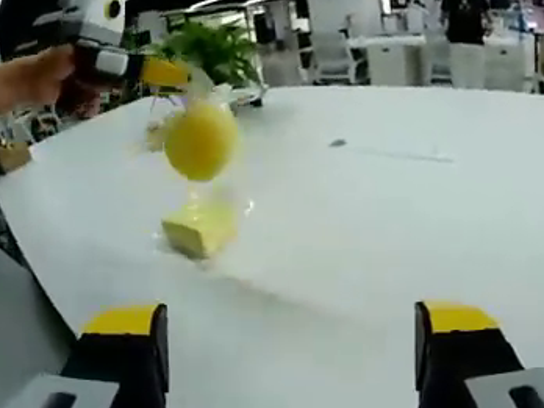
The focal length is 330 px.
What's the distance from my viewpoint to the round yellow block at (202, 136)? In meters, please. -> The distance from the camera to the round yellow block at (202, 136) is 0.295 m.
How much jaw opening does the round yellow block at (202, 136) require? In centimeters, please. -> From the image, the width of the round yellow block at (202, 136) is estimated at 7.6 cm.
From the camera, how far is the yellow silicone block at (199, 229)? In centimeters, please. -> The yellow silicone block at (199, 229) appears at a camera distance of 39.3 cm.
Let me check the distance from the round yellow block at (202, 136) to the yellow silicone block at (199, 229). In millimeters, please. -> The yellow silicone block at (199, 229) lies at a distance from the round yellow block at (202, 136) of about 147 mm.
